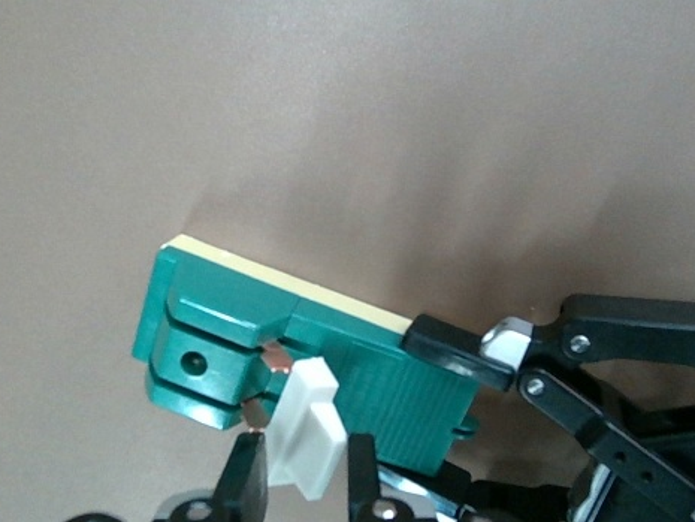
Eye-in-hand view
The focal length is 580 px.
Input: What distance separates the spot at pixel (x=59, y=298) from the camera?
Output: about 0.229 m
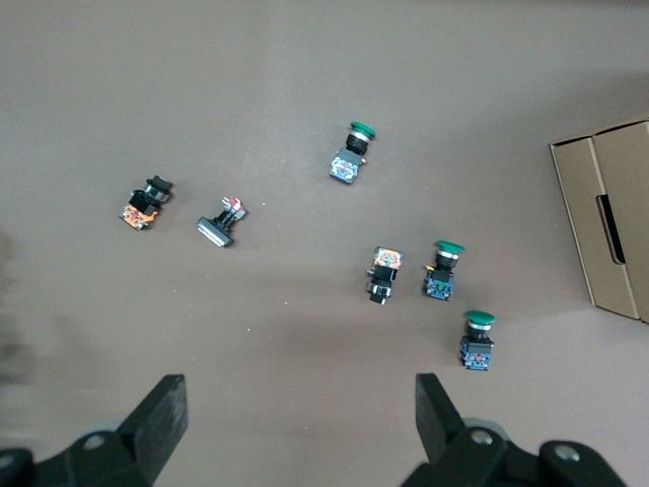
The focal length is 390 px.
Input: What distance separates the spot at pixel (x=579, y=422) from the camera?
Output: about 0.578 m
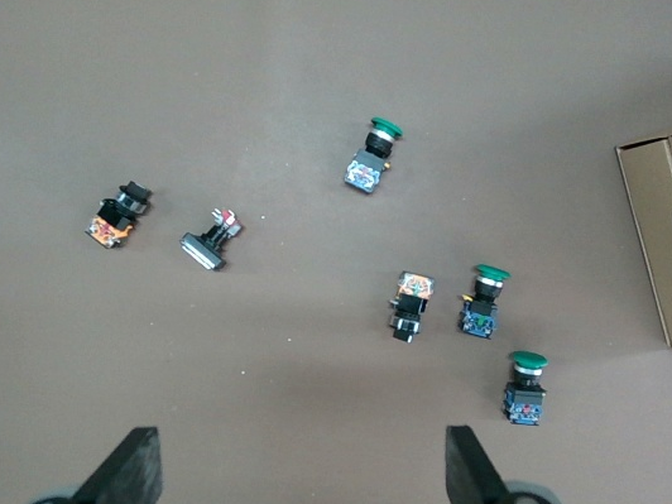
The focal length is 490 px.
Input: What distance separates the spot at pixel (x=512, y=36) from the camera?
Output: about 0.554 m
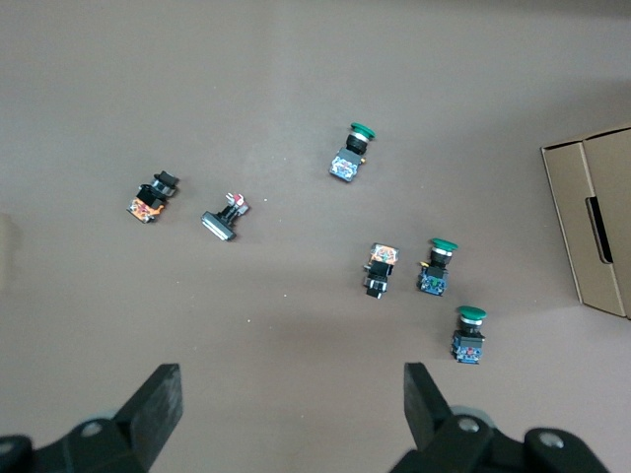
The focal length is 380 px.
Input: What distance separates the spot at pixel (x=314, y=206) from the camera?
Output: about 0.564 m
